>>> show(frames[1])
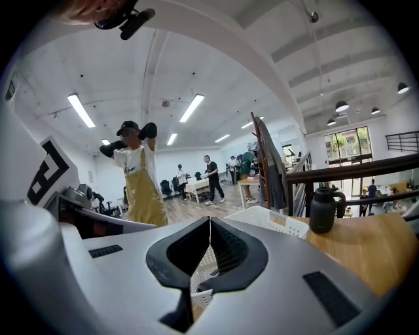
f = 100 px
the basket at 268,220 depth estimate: 1.0ft
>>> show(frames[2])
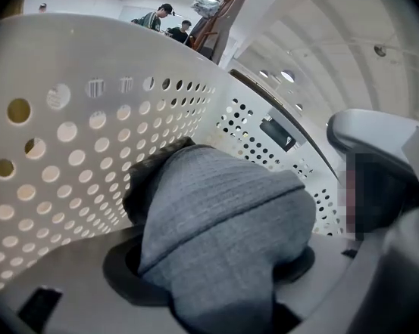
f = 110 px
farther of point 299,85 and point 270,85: point 270,85
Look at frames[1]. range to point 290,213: 2.0ft
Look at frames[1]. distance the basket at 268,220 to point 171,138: 13.9ft
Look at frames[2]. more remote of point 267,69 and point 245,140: point 267,69
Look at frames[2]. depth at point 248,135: 0.6ft
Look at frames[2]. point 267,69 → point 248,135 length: 20.9ft
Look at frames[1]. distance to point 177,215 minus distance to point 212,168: -1.7ft
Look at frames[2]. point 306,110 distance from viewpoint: 14.2ft
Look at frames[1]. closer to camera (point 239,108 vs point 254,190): point 254,190
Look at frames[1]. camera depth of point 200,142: 18.3ft
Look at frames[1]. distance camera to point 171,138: 12.7ft
